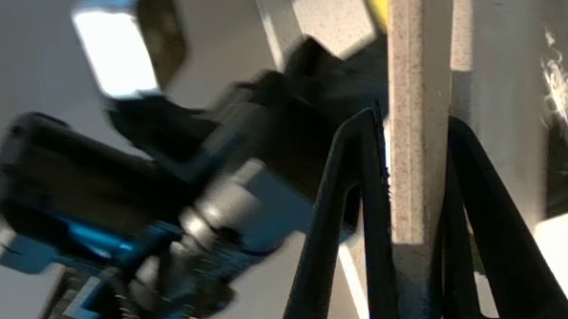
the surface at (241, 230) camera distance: 0.268 metres
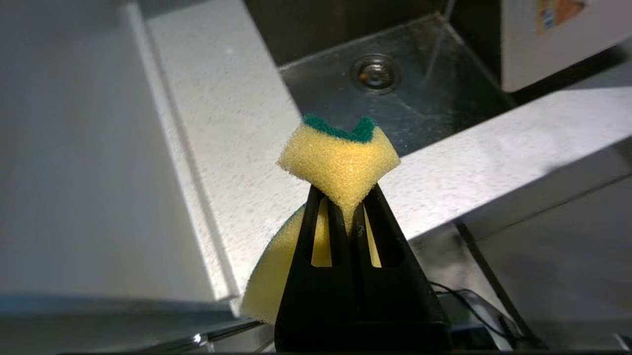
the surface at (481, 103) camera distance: 0.700 metres
